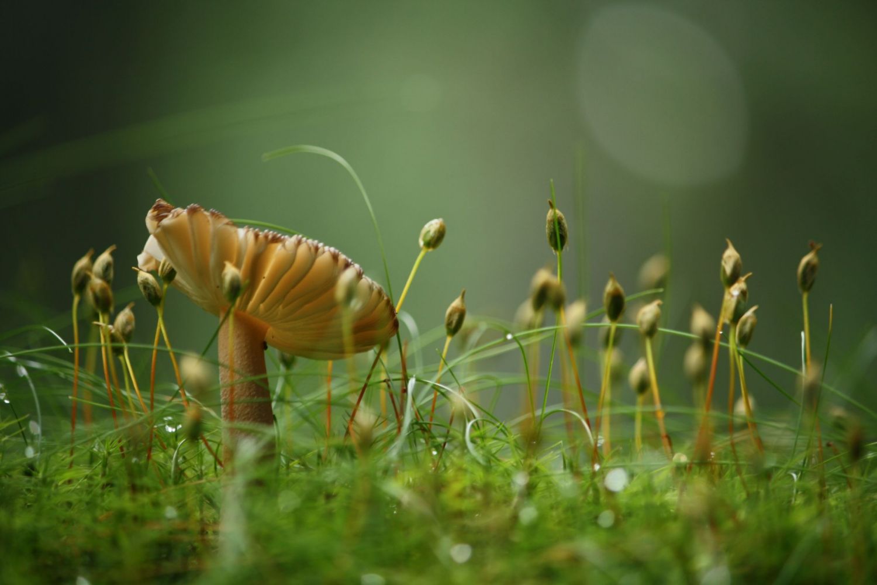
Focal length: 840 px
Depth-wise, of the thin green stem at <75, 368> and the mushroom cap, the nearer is the mushroom cap.
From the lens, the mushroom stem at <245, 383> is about 15 centimetres away.
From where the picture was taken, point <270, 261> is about 14 centimetres away.
